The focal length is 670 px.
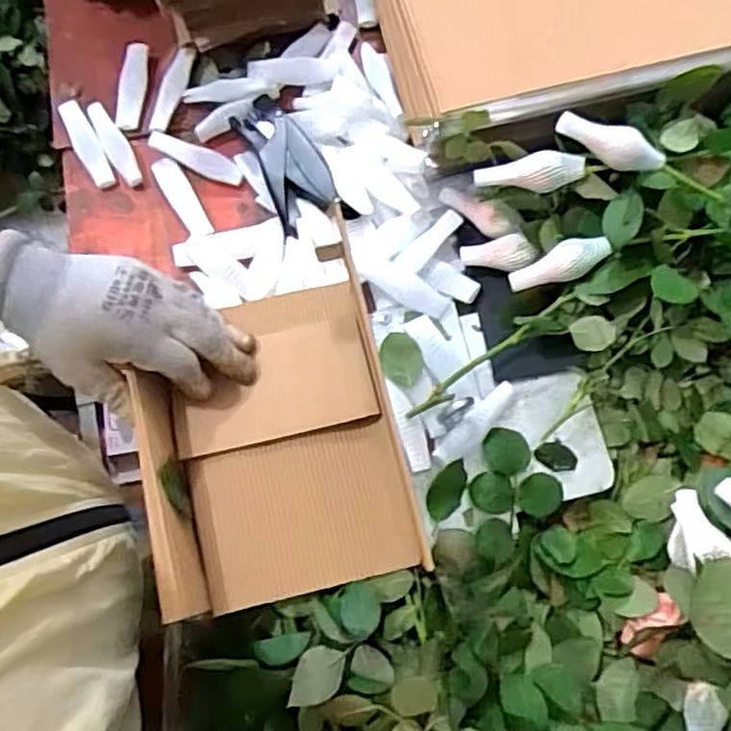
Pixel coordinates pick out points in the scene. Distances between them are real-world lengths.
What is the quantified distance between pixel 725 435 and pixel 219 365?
42.6cm

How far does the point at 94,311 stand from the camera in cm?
40.6

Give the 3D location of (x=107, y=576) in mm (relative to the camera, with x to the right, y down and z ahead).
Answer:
(-155, 127, 402)

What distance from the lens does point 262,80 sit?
65.7 centimetres

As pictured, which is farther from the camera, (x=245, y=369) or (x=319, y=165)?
(x=319, y=165)

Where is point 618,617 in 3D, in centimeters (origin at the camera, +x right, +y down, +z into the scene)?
(19.8, 19.6, 52.2)

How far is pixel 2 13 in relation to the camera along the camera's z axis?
3.534 feet

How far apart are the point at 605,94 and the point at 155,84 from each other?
448 millimetres

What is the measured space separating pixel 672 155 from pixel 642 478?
0.266m

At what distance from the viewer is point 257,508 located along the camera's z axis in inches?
17.76

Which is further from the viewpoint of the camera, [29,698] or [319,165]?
[319,165]

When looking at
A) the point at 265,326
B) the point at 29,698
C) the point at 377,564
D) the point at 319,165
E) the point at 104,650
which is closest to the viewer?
the point at 29,698

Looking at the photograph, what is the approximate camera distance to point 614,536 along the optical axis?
545mm

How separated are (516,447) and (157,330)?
30.2 cm

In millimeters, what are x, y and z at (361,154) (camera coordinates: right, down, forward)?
(-4, -195, 620)

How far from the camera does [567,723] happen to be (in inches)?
17.13

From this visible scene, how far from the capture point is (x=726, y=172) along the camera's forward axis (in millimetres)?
560

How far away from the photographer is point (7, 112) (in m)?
1.116

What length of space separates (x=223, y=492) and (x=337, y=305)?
0.155 meters

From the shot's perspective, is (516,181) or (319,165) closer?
(516,181)

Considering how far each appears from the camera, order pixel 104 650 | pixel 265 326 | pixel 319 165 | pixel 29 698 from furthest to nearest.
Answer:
1. pixel 319 165
2. pixel 265 326
3. pixel 104 650
4. pixel 29 698

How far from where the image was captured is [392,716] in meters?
0.410
